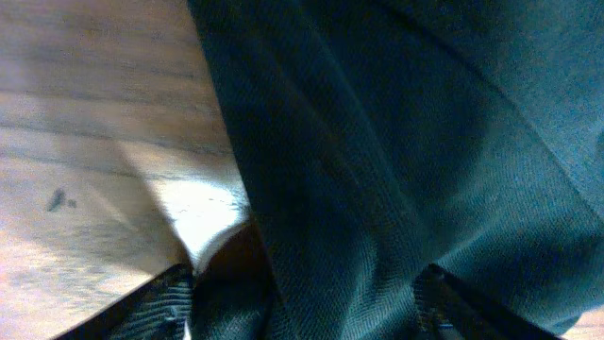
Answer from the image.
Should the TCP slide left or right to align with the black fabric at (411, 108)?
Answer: right
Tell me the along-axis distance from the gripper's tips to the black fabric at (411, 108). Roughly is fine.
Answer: 0.01 meters
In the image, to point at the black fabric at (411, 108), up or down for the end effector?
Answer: up
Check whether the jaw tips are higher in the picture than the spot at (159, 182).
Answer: no
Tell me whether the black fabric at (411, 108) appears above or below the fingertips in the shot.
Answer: above
